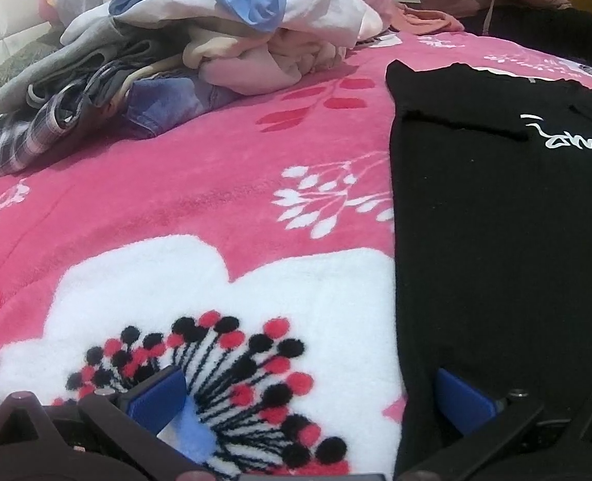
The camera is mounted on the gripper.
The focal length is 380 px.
**Question:** How far is the black T-shirt at (538, 247) from me, looking through this camera? (in metres) A rough figure will do. Leave out the unit.
**Answer:** 0.18

**Question:** How far is point (379, 68) from me, looking through this camera? (in metres) A rough figure will do. Leave out the unit.
**Answer:** 0.53

**Question:** How far is point (346, 387) from me, looking through this camera? (in metres) A rough figure will do. Leave out the unit.
**Answer:** 0.14

**Question:** How far is point (425, 451) from me, looking through this camera? (in metres) A rough figure will do. Leave out the unit.
**Answer:** 0.11

**Question:** How far is point (324, 64) from me, looking through this camera? (in metres) A rough figure will do. Leave out the unit.
**Answer:** 0.54

**Question:** How far is point (175, 56) from me, looking through this camera? (in metres) A rough figure will do. Leave out the unit.
**Answer:** 0.44

**Question:** Guess how far point (67, 271) is from the lens. (in metres) A rough figure will do. Leave out the unit.
**Answer:** 0.20

